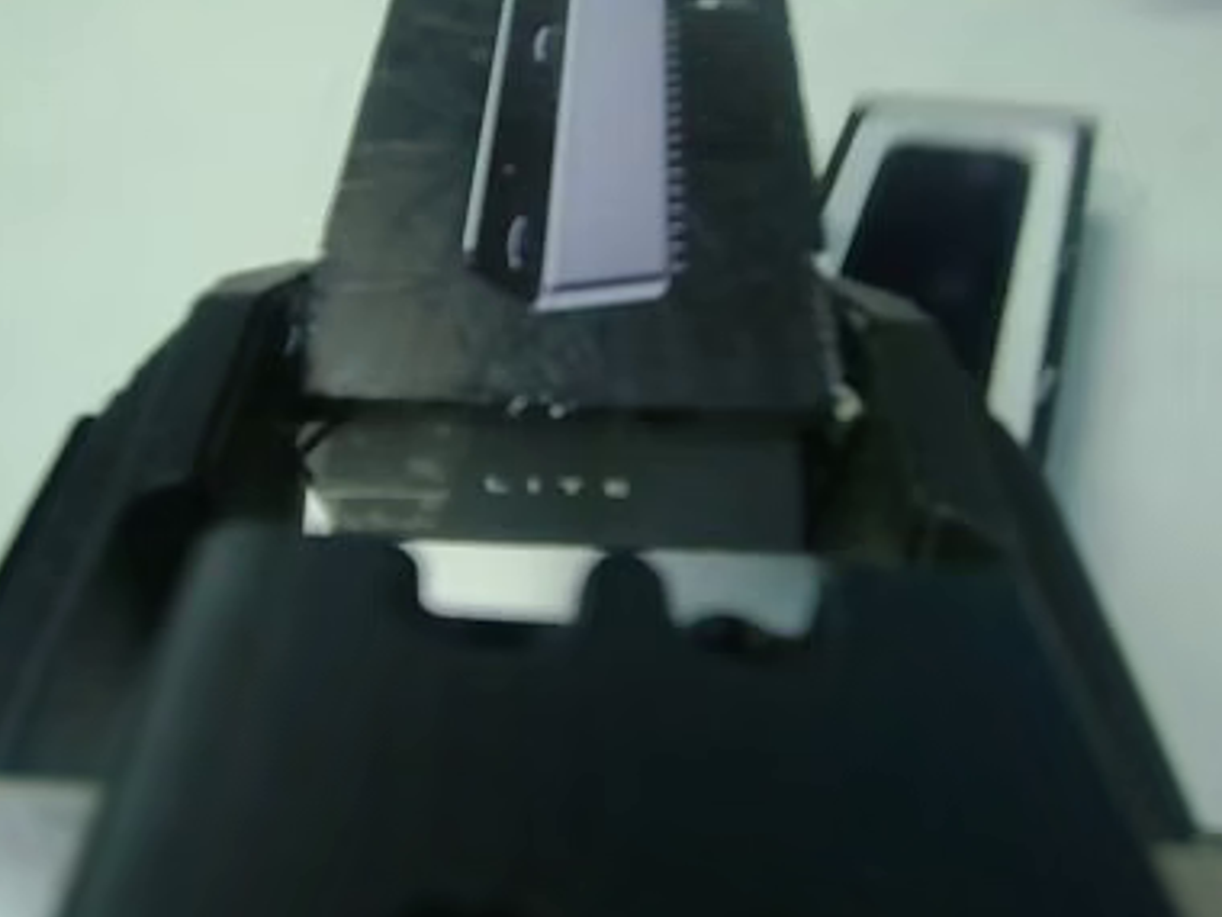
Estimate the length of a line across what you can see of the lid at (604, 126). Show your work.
Actual size ≈ 5.3 cm
Endpoints: (358, 120), (802, 132)
Size in pixels = √((802 − 358)² + (132 − 120)²) = 444 px
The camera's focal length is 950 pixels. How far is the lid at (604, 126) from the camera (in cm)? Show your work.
Distance from the camera = focal length × actual size / size in pixels = 950 × 5.3 / 444 = 11.3 cm
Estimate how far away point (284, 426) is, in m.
0.094
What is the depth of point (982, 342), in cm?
17.1
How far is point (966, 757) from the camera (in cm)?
4.9
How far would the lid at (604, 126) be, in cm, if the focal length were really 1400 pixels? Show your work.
Distance from the camera = focal length × actual size / size in pixels = 1400 × 5.3 / 444 = 16.7 cm
